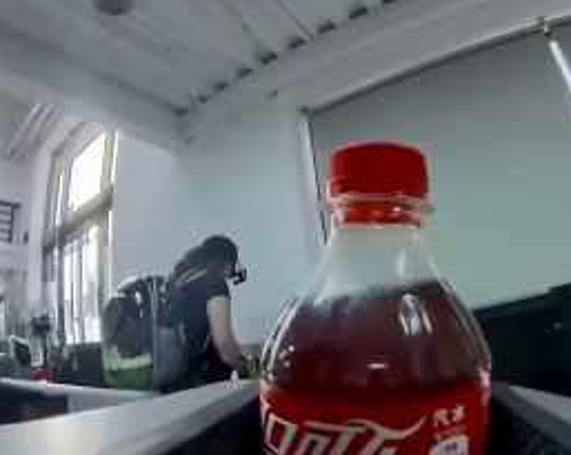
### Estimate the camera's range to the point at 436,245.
69.7 inches

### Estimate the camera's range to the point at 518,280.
57.7 inches

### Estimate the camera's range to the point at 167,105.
114.1 inches

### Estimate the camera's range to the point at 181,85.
104.7 inches

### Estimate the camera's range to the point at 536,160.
58.0 inches

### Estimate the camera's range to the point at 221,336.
53.4 inches

